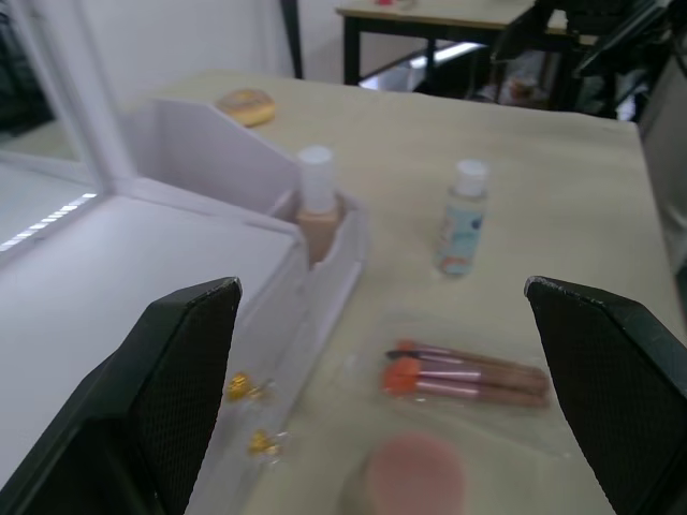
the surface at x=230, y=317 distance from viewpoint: 94mm
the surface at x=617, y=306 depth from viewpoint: 73mm
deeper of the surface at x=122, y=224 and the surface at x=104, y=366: The surface at x=122, y=224
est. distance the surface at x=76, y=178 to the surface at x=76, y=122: 37mm
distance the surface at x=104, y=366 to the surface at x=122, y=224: 199mm
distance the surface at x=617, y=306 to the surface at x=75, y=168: 283mm
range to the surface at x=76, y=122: 235mm
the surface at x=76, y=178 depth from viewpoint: 256mm
